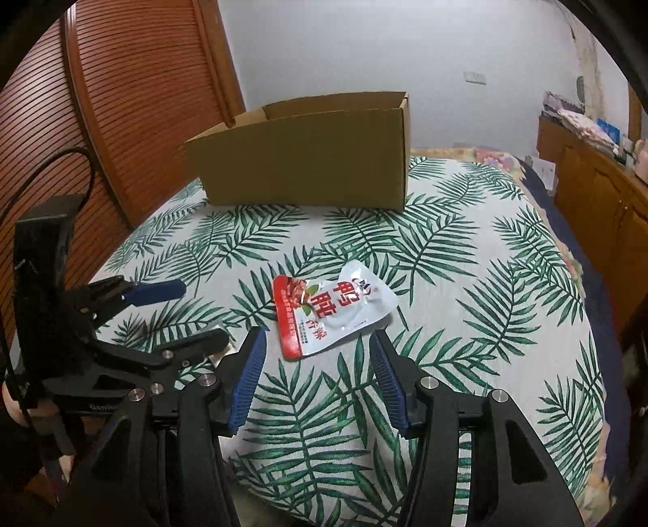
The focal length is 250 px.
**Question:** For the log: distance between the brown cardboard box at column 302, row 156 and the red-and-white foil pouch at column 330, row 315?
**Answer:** 18.9 centimeters.

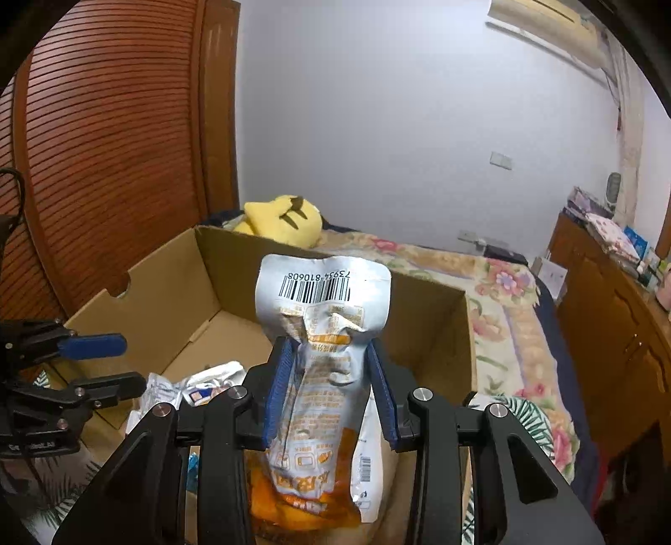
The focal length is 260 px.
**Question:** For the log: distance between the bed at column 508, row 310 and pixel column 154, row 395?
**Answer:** 100.1 centimeters.

